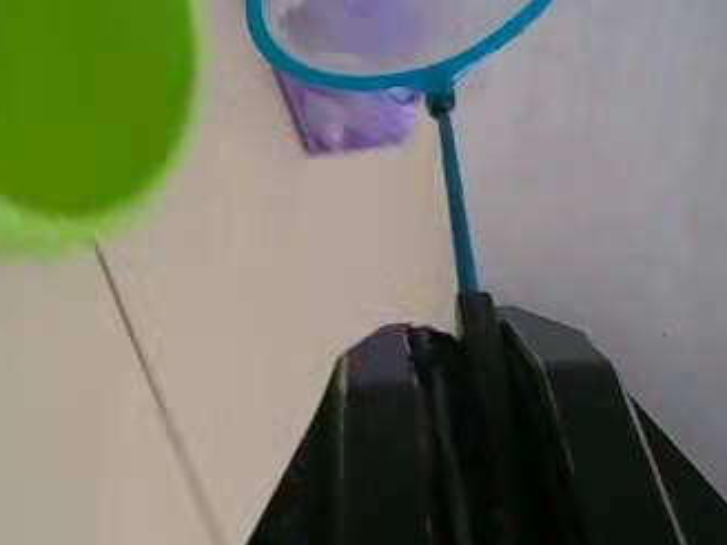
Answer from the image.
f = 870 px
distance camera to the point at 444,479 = 3 in
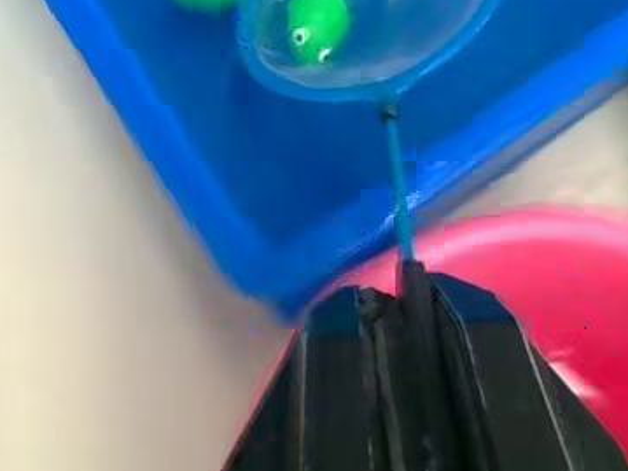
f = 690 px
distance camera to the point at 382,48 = 7 in
